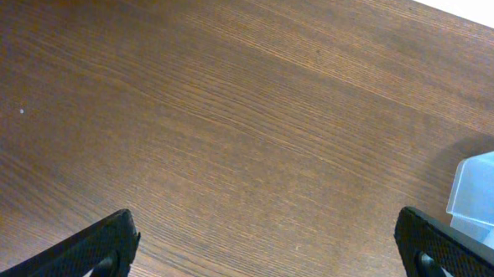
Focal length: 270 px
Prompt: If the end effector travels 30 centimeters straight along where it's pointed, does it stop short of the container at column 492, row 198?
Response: No

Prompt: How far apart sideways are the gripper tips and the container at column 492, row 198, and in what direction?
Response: 0.253 meters right, roughly.

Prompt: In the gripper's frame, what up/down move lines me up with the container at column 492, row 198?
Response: You'd move 0.136 meters down.

